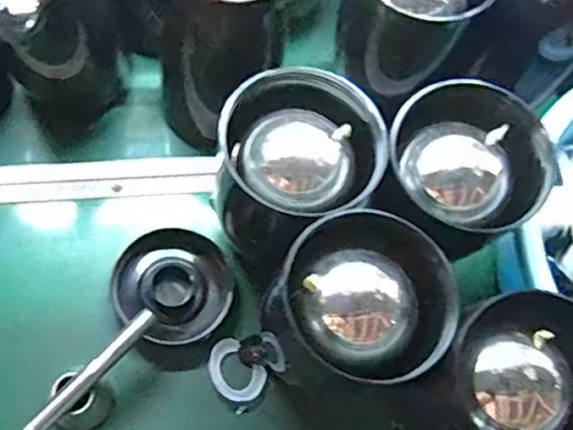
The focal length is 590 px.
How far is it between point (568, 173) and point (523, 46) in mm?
137

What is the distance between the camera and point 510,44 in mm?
650

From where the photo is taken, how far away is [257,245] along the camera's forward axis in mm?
590

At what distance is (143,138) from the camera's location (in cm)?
68.8

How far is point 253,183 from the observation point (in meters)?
0.499

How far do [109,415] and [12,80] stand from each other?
38.6 cm

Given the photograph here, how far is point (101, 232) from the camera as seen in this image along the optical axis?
60.5cm

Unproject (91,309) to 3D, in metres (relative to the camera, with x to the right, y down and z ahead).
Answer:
(-0.201, 0.096, 0.571)

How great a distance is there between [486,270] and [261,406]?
0.241 m

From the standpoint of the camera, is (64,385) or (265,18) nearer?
(64,385)

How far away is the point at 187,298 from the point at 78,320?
0.114 metres

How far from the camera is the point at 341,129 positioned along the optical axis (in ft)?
1.686

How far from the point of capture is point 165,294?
1.935 ft

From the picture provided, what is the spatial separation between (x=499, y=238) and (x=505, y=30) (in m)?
0.226

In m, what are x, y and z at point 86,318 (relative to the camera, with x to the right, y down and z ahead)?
(-0.205, 0.106, 0.568)

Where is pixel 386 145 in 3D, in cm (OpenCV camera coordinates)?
(7.3, -5.1, 48.4)

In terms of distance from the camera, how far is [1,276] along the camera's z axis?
0.571 metres

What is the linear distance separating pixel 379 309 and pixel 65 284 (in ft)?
1.050

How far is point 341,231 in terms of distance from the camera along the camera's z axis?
524 millimetres

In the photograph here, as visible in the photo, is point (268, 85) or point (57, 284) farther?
point (57, 284)
